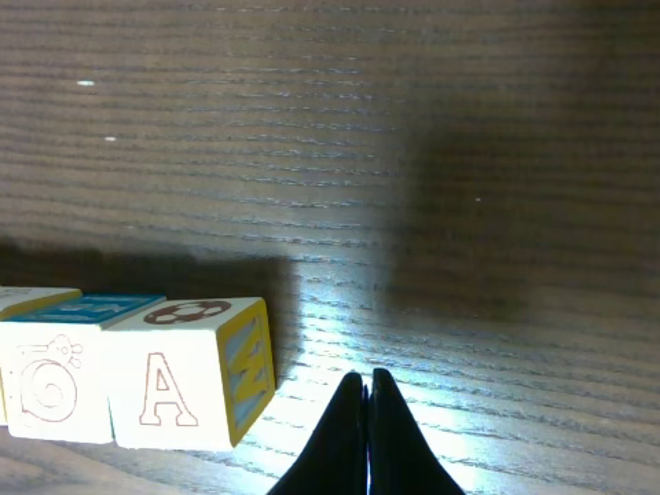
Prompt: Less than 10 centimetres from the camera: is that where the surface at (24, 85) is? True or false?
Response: false

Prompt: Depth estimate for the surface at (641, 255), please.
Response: approximately 10.3 centimetres

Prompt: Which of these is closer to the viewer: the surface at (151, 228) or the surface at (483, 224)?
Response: the surface at (483, 224)

